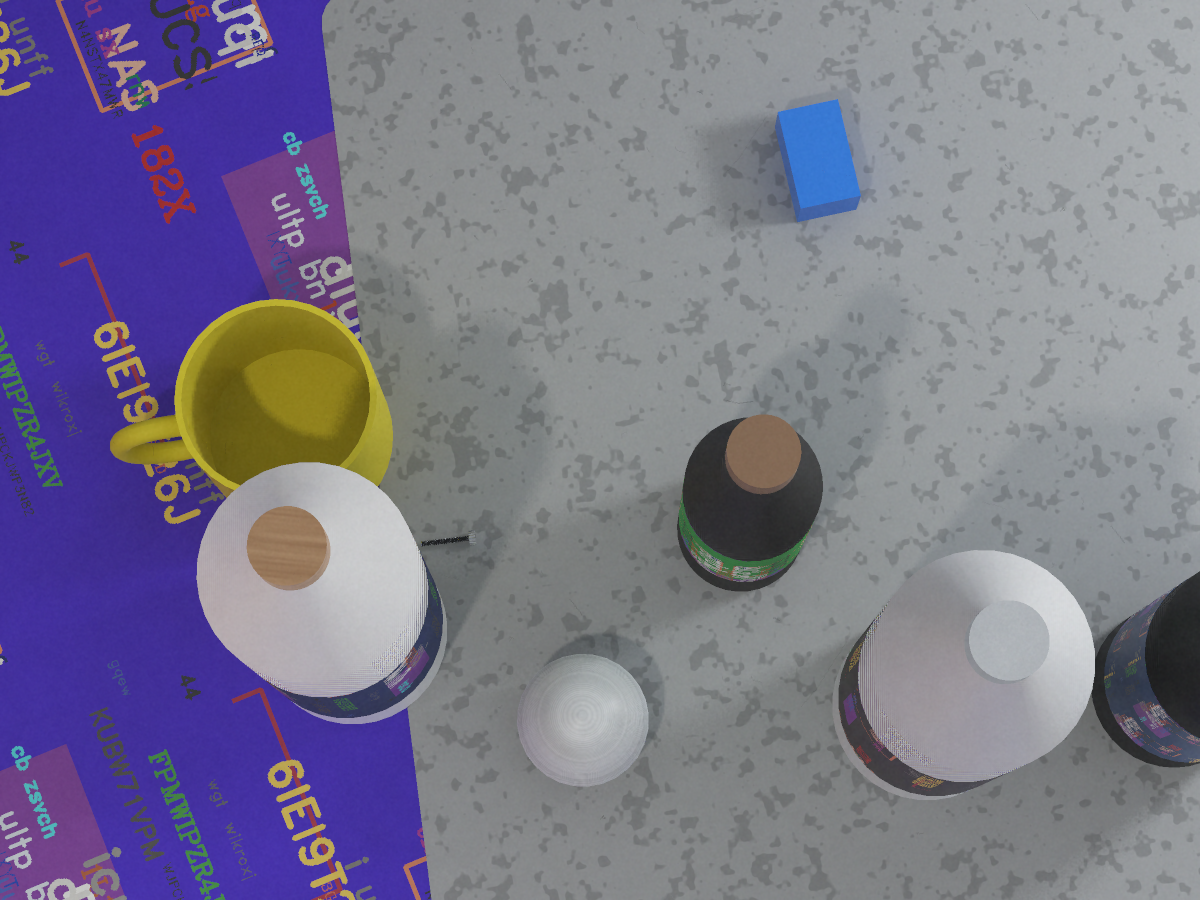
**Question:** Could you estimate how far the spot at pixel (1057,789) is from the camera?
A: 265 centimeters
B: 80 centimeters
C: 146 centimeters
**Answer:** C

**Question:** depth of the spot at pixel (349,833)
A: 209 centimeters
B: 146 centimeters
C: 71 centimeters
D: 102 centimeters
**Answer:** B

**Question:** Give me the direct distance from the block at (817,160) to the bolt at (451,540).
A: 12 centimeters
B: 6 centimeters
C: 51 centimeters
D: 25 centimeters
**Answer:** D

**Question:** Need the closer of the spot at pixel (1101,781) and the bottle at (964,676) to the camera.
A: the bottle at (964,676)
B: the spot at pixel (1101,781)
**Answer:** A

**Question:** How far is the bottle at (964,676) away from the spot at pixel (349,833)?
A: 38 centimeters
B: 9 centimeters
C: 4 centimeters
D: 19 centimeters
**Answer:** A

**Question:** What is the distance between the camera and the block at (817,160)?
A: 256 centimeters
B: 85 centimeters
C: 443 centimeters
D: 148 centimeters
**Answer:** D

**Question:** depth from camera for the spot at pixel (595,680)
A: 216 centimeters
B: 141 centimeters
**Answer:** B

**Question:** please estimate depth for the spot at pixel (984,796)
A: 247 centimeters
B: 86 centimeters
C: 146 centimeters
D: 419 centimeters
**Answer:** C

